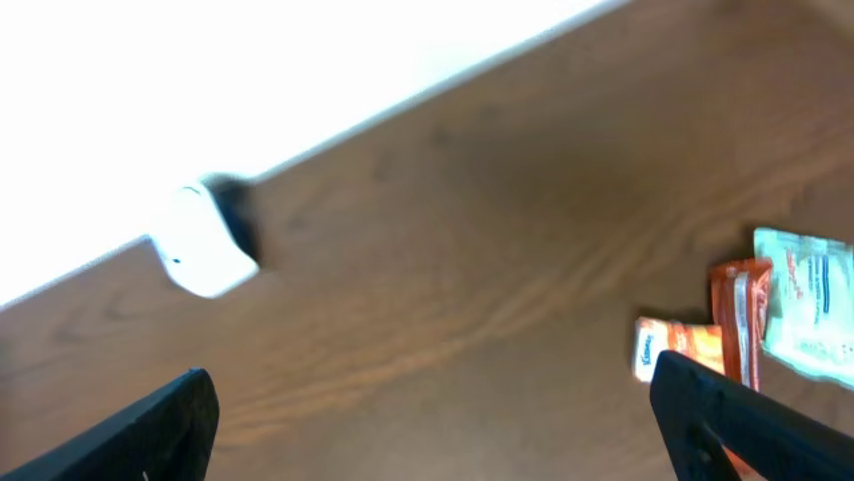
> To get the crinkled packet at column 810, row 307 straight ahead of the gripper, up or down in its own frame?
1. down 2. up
1
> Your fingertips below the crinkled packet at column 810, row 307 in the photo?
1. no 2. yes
2
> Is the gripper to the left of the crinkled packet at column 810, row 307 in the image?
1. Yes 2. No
1
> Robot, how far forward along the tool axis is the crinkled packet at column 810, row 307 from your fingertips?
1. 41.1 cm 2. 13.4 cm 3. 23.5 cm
3
